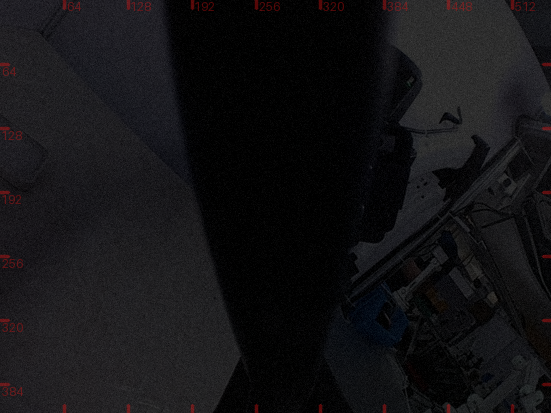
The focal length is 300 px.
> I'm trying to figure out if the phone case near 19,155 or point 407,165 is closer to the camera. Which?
point 407,165
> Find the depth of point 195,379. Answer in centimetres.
around 24.9 cm
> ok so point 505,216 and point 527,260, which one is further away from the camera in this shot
point 527,260
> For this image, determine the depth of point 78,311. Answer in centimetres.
around 20.1 cm
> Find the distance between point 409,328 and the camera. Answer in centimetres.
around 348.3 cm
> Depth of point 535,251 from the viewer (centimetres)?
around 321.9 cm
